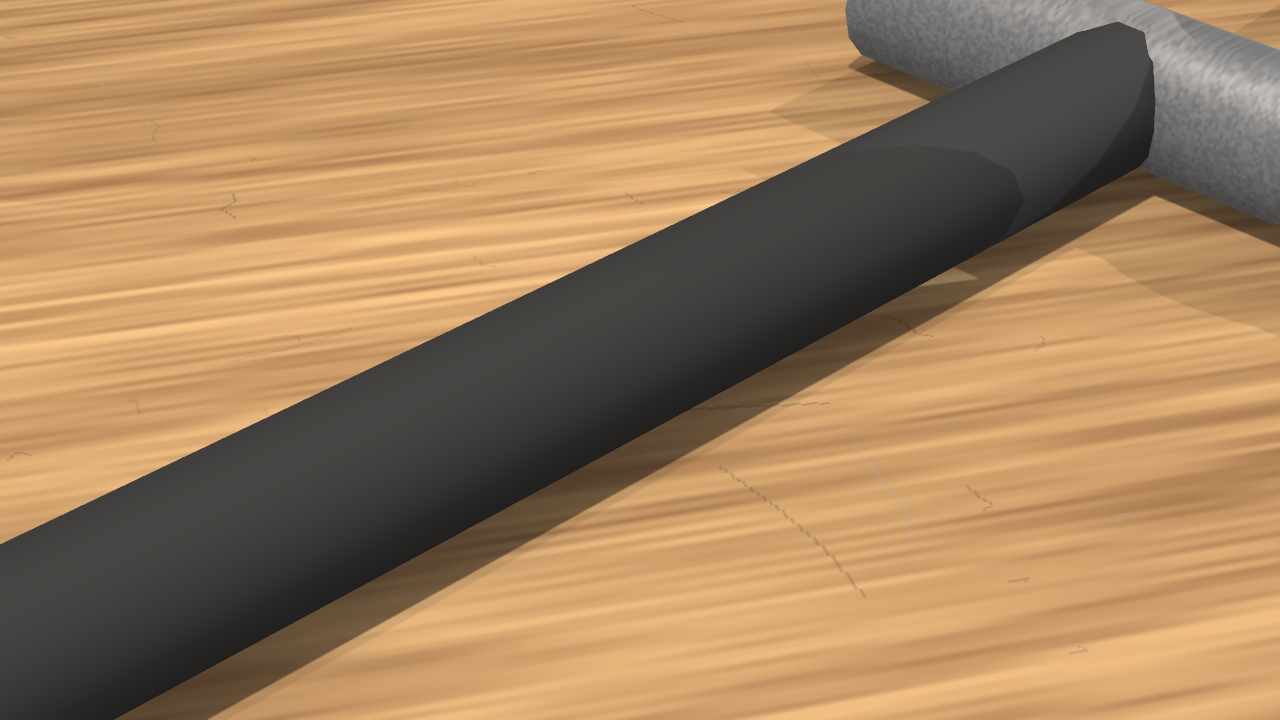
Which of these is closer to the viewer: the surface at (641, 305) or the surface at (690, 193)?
the surface at (641, 305)
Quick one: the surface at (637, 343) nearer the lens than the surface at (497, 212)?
yes
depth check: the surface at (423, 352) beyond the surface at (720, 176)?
no
